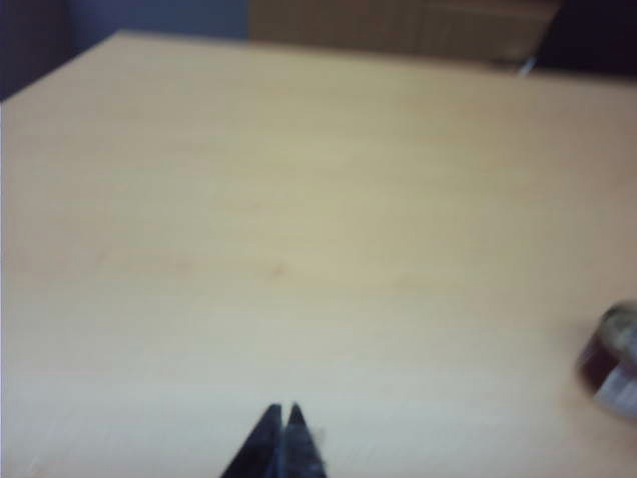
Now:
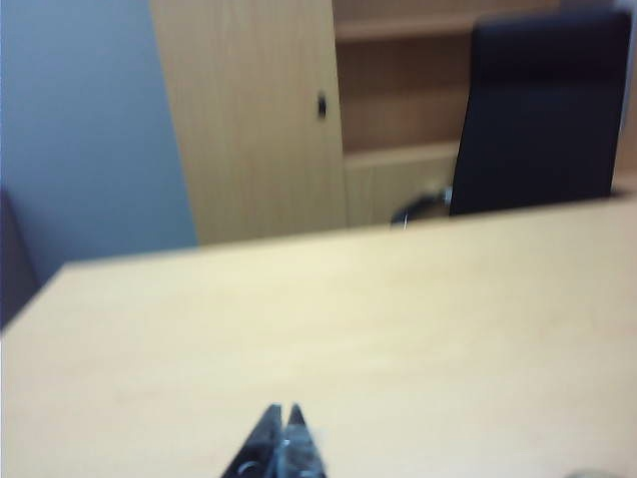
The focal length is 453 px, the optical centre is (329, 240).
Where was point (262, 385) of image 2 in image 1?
[310, 163]
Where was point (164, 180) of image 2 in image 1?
out of view
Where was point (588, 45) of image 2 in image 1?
out of view
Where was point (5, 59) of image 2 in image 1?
out of view
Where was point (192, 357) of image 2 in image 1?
[240, 129]
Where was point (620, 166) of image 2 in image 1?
out of view
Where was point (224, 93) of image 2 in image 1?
out of view
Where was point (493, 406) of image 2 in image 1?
[550, 225]
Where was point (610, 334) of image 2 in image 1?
out of view
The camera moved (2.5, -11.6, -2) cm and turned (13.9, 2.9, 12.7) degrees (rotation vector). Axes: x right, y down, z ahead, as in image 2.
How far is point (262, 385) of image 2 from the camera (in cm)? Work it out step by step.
In image 1: (310, 163)
Lens distortion: small
With the camera's turn undone = (310, 163) rotated by (-13.9, -2.9, -12.7) degrees = (283, 281)
Disparity in y = 281 - 385 = -104 px
Pixels from centre = 281 - 240 = 41 px
Depth = (focal length * move down - pixels from centre * move ahead) / disparity = (453 * (-11.6) - 41 * (-2)) / (-104) = (-5254.8 - (-82)) / (-104) = -5172.8 / (-104) = 49.7 cm
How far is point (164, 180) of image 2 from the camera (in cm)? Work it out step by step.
In image 1: out of view, so can't triangulate
Depth by eye: about 193.4 cm
